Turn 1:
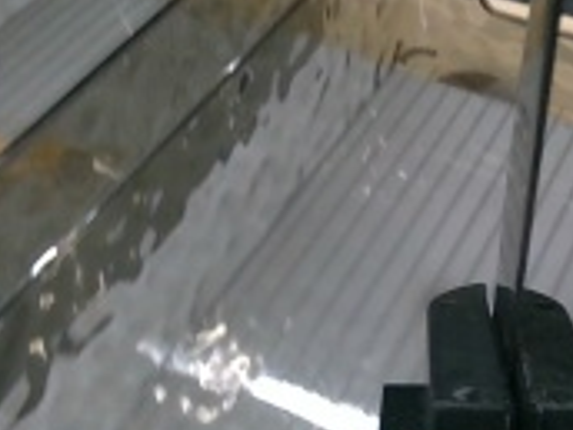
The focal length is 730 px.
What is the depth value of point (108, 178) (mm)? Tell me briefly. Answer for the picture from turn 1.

The depth at point (108, 178) is 263 millimetres.

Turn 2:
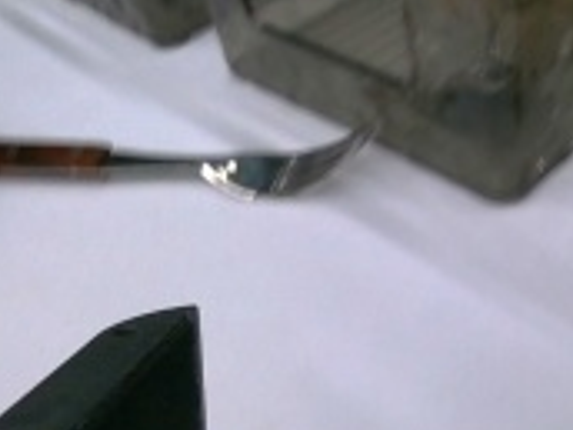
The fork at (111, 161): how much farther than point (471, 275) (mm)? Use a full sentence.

How much farther the fork at (111, 161) is than point (471, 275) from the camera: 75 millimetres.

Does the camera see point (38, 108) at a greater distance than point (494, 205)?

yes

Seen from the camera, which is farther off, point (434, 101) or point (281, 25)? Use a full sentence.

Of point (434, 101) and point (281, 25), the more remote from the camera is point (281, 25).

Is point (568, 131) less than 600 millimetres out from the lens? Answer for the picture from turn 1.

yes

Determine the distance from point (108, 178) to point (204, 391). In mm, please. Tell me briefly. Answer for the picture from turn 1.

From point (108, 178) to point (204, 391) it is 79 millimetres.

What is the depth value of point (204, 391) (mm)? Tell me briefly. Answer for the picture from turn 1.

Point (204, 391) has a depth from the camera of 250 millimetres.

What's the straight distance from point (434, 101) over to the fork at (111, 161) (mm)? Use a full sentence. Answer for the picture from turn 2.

The segment joining point (434, 101) and the fork at (111, 161) has a length of 123 millimetres.

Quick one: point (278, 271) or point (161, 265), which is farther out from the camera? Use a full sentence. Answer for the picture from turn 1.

Given point (161, 265) and point (278, 271), the farther one from the lens is point (278, 271).

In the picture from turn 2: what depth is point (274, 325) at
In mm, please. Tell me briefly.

The camera is separated from point (274, 325) by 208 millimetres.

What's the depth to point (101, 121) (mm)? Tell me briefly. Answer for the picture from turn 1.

The range from the camera to point (101, 121) is 251 millimetres.

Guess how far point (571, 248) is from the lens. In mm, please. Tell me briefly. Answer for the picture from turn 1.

The photo places point (571, 248) at a depth of 261 millimetres.

